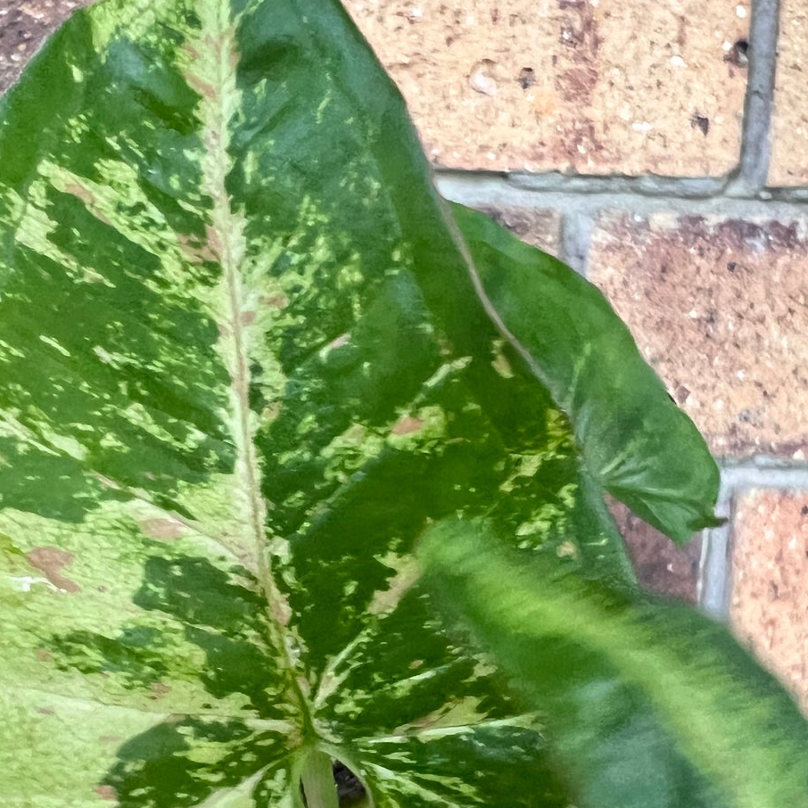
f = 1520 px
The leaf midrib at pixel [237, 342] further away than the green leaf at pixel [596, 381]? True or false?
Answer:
False
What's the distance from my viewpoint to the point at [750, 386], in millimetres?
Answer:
About 628 millimetres
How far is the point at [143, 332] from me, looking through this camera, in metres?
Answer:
About 0.313 metres
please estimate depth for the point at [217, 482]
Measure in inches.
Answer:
About 12.8 inches
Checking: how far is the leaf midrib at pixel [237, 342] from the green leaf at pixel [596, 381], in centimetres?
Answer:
About 17.7 centimetres
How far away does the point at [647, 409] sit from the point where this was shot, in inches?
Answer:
About 18.6 inches
